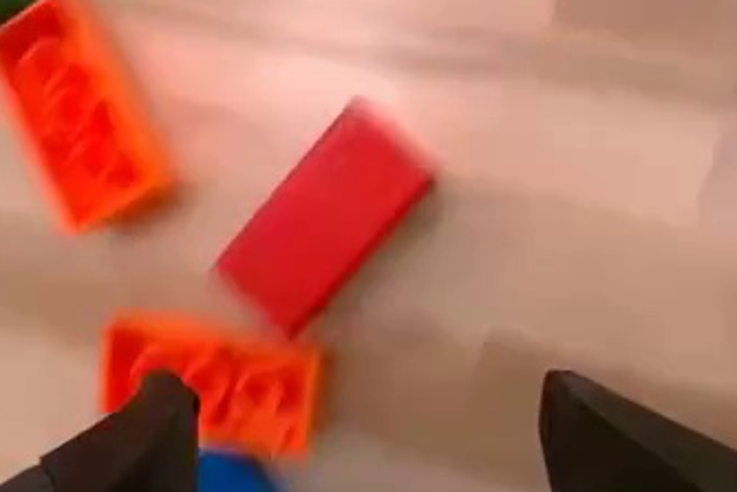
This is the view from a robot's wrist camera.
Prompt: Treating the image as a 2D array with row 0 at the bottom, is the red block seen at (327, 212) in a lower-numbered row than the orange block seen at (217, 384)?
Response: no

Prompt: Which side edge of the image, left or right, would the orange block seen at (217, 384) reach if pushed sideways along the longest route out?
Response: right

